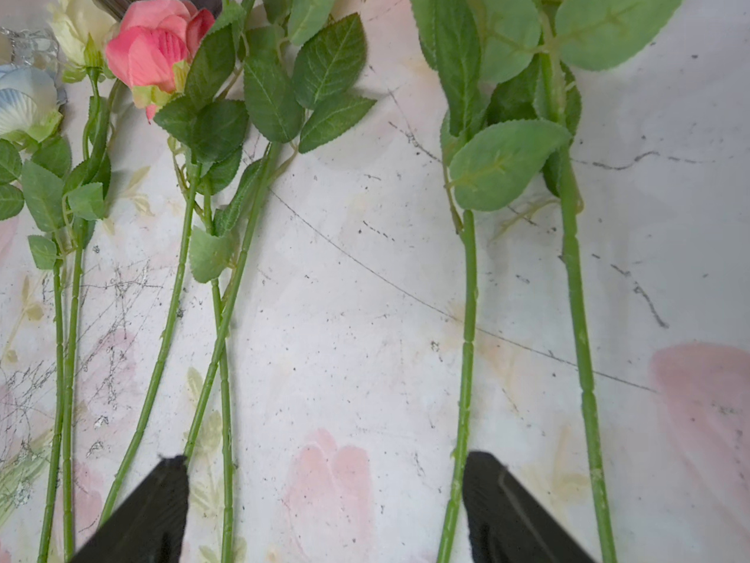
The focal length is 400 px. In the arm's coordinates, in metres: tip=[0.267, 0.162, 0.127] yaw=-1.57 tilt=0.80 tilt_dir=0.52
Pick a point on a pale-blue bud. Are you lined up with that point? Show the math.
Pale-blue bud: pixel (12, 100)
Going straight down, the gripper lands at: (431, 408)
Error right in the picture ~ -0.340 m
Error up in the picture ~ 0.219 m
Picture right, in the arm's axes = (cos(yaw), sin(yaw)) = (cos(-1.57), sin(-1.57)) = (0.001, -1.000)
Picture up, in the arm's axes = (-sin(yaw), cos(yaw)) = (1.000, 0.001)
Move = error right * picture right + error up * picture up = -0.340 * (0.001, -1.000) + 0.219 * (1.000, 0.001) = (0.219, 0.340) m
New position = tip + move = (0.267, 0.162) + (0.219, 0.340) = (0.486, 0.502) m
Length of the move = sqrt(0.219**2 + 0.340**2) = 0.404 m
Lined up (within 0.02 m)? 0.404 >= 0.02, so no
